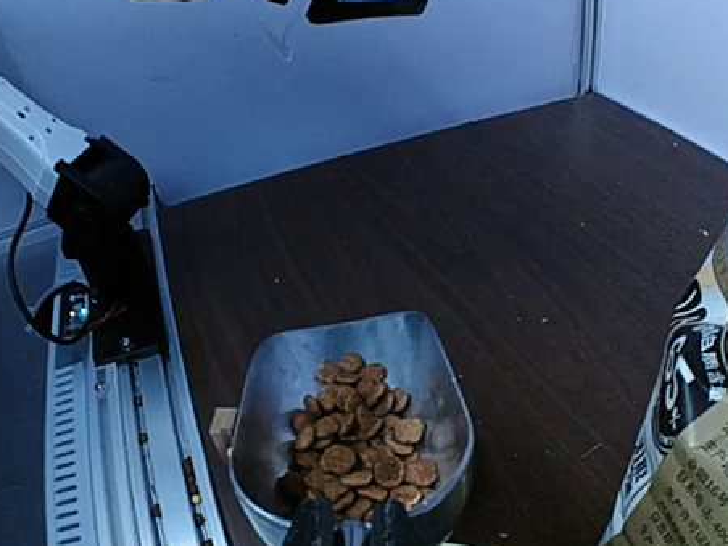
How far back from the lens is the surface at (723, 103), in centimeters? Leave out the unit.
61.9

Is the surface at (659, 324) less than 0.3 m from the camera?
No

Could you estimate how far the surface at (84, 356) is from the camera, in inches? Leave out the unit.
17.4

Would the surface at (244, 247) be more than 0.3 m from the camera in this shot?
Yes

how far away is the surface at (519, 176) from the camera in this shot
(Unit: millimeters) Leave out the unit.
624

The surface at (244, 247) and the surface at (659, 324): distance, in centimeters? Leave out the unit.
40.9

